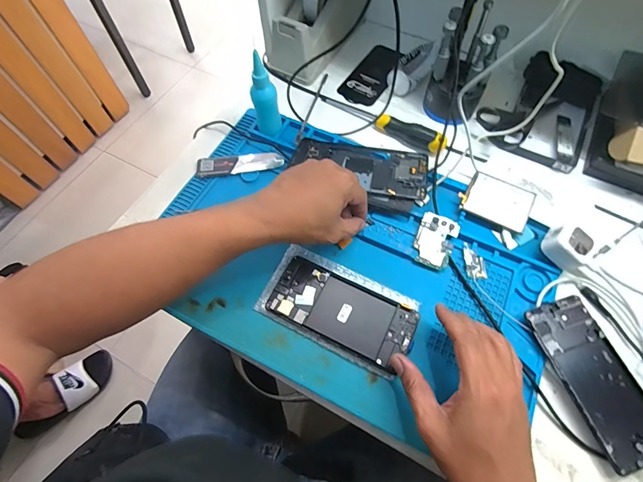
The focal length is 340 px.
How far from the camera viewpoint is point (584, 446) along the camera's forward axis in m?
0.331

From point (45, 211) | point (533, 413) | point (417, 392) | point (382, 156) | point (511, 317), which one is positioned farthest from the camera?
point (45, 211)

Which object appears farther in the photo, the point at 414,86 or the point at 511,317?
the point at 414,86

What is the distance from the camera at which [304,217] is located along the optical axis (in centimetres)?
34.0

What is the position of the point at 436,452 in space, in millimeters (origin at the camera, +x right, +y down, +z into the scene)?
(93, 171, 276)

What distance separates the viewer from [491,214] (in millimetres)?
436

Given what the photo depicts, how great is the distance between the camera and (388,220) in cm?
43.8

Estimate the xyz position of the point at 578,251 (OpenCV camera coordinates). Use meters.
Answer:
(0.291, 0.011, 0.387)

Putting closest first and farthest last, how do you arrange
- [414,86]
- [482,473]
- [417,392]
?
[482,473] < [417,392] < [414,86]

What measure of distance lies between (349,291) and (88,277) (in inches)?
9.97

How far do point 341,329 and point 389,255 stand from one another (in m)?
0.113

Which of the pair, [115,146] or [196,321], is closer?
[196,321]

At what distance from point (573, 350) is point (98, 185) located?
1.689 m

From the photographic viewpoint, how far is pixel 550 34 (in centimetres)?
51.6

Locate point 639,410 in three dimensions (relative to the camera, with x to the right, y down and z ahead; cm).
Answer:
(31.6, 16.8, 33.9)

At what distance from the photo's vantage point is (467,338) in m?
0.300

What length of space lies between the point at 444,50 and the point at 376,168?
0.176 m

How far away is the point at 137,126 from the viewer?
1.603m

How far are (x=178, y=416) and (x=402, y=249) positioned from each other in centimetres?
41.4

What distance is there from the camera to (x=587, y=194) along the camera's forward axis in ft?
1.506

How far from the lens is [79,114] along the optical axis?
1.384 m

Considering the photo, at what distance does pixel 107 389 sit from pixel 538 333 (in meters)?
1.194

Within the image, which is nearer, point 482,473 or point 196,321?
point 482,473
